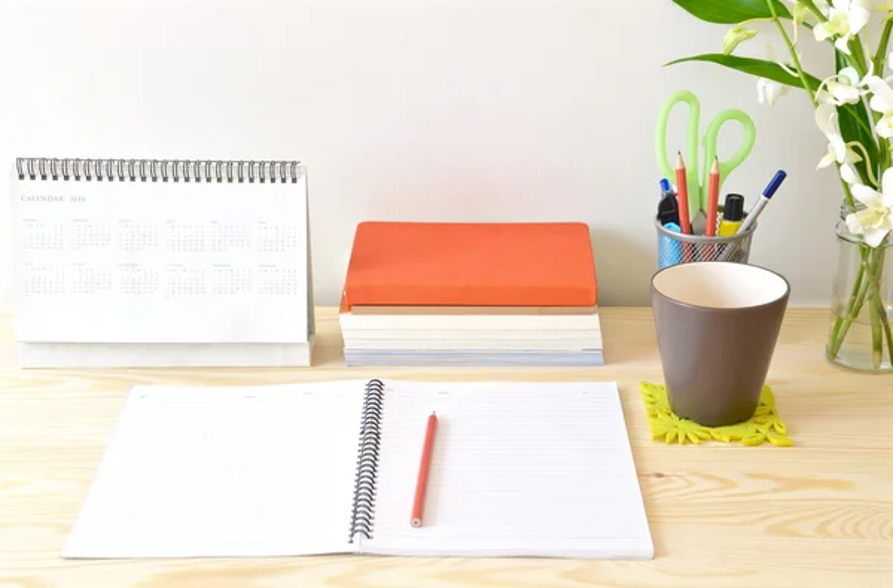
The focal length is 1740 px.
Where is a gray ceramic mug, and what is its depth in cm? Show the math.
Pixel: (716, 337)
Edges: (710, 426), (722, 262)
Size in the image = √((722 - 710)² + (426 - 262)²) = 164 px
Actual size ≈ 10.8 cm
Distance from the camera = focal length × actual size / size in the image = 1740 × 10.8 / 164 = 114.6 cm
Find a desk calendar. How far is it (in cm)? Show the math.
Pixel: (161, 262)
Edges: (15, 256), (310, 268)
Size in the image = √((310 - 15)² + (268 - 256)²) = 295 px
Actual size ≈ 21.0 cm
Distance from the camera = focal length × actual size / size in the image = 1740 × 21.0 / 295 = 123.9 cm
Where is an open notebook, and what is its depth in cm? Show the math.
Pixel: (366, 474)
Edges: (94, 483), (634, 469)
Size in the image = √((634 - 94)² + (483 - 469)²) = 540 px
Actual size ≈ 34.6 cm
Distance from the camera = focal length × actual size / size in the image = 1740 × 34.6 / 540 = 111.5 cm
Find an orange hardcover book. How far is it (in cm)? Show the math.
Pixel: (472, 264)
Edges: (350, 264), (594, 267)
Size in the image = √((594 - 350)² + (267 - 264)²) = 244 px
Actual size ≈ 17.7 cm
Distance from the camera = focal length × actual size / size in the image = 1740 × 17.7 / 244 = 126.2 cm
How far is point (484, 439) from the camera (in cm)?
114.9
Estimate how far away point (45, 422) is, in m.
1.180
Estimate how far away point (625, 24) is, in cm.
127.7
